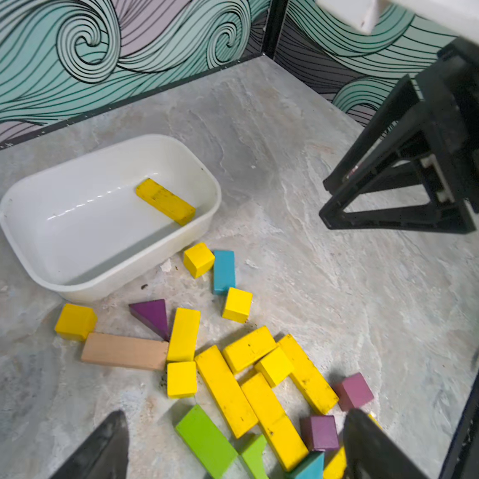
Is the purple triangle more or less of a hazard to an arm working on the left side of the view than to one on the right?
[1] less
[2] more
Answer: [2] more
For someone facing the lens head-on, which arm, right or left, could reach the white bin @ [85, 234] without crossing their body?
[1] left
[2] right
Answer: [2] right
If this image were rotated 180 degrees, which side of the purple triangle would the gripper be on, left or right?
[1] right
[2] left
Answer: [2] left
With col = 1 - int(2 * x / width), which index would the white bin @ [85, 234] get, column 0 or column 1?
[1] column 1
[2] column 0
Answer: [1] column 1
